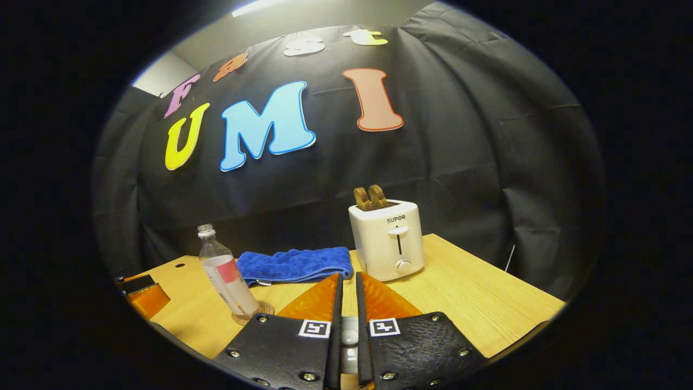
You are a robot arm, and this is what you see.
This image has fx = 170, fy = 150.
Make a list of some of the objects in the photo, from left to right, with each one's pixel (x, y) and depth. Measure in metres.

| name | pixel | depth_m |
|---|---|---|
| clear plastic bottle | [218, 262] | 0.172 |
| blue letter M | [283, 109] | 0.463 |
| blue towel | [294, 265] | 0.369 |
| white toaster | [388, 241] | 0.282 |

